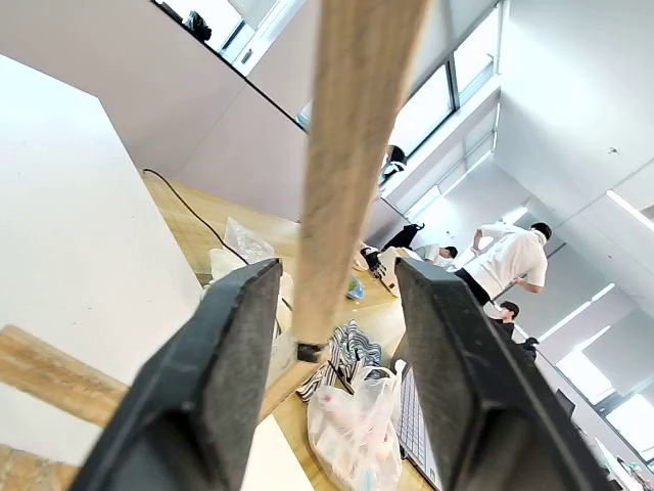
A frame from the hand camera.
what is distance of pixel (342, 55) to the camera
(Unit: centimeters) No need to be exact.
about 7 cm
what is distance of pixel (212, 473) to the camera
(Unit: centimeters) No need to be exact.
about 6 cm
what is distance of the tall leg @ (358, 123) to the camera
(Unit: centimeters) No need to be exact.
about 8 cm
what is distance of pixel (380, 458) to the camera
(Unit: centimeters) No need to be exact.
about 55 cm
